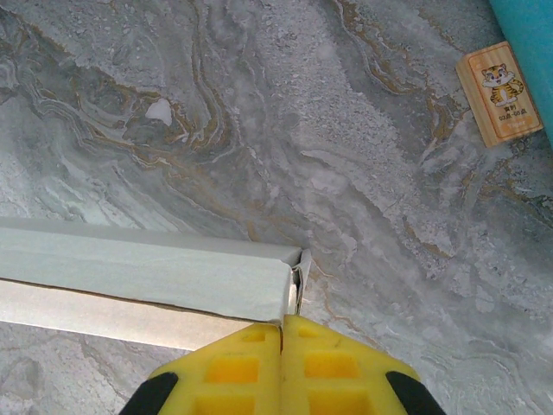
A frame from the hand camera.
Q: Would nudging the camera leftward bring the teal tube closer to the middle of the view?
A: no
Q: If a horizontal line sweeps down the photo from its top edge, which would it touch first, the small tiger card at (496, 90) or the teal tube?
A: the teal tube
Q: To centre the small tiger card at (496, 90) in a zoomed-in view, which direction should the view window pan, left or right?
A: right
